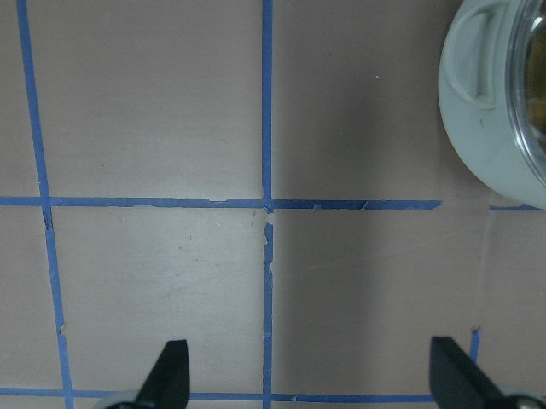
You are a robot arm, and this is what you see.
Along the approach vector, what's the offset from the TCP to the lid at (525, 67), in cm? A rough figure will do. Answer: 12 centimetres
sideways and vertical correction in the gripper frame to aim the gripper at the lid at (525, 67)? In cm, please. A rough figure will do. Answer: right 16 centimetres; up 14 centimetres
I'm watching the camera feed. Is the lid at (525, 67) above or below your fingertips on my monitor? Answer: above
